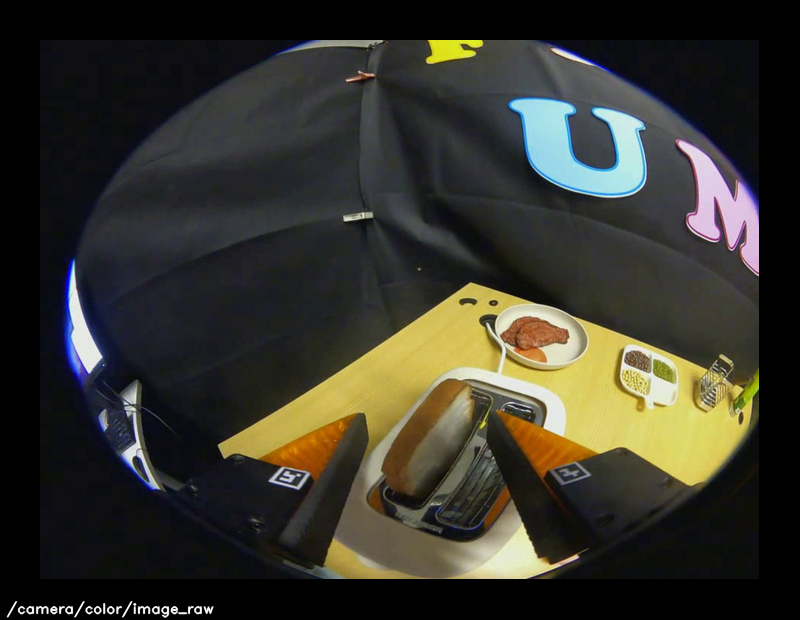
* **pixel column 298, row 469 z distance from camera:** 3in.
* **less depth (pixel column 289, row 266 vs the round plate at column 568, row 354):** The round plate at column 568, row 354.
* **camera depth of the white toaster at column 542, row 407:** 6in.
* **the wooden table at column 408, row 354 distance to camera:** 18in.
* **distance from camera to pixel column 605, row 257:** 16in.
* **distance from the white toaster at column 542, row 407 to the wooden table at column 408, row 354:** 13in.
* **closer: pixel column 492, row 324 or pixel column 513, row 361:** Pixel column 513, row 361.
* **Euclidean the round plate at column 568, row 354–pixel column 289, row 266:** 28in.
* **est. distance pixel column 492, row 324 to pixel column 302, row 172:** 27in.
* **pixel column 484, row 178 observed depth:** 21in.
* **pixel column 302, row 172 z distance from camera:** 21in.
